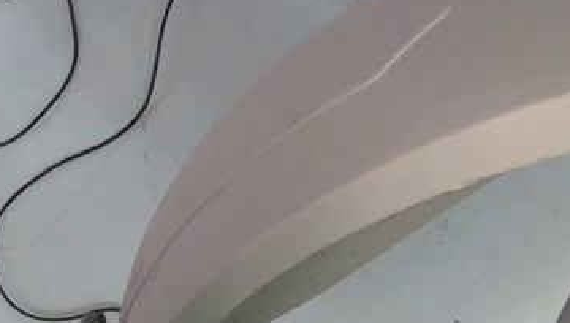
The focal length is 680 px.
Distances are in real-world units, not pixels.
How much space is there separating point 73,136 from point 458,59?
0.368 m

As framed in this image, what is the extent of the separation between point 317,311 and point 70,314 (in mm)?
157

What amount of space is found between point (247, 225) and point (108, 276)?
34.2 centimetres

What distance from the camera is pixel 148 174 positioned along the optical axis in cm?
41.1

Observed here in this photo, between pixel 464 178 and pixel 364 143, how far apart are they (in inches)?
0.47

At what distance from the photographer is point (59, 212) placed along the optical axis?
0.420 metres

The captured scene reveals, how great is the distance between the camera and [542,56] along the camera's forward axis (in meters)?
0.084

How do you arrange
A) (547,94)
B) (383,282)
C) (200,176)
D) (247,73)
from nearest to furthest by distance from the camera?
(547,94) → (200,176) → (383,282) → (247,73)

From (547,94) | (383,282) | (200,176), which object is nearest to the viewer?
(547,94)

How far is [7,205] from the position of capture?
0.427 meters

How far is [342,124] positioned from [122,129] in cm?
34.4

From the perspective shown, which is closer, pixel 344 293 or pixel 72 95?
pixel 344 293

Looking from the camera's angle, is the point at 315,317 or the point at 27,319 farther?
the point at 27,319

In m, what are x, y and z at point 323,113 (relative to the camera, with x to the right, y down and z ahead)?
(0.005, -0.006, 0.093)

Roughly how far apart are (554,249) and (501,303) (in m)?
0.036

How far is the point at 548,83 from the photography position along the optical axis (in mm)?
82

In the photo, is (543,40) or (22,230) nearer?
(543,40)

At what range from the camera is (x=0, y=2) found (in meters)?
0.442

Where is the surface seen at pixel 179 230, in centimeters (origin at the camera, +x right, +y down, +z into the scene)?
(-1.6, 1.0, 9.9)

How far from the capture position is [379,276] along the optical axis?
0.380 metres

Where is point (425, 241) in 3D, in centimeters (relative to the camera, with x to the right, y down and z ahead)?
(7.2, 4.3, 37.7)

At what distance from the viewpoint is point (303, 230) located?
8.7cm

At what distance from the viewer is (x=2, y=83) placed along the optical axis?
0.437 m
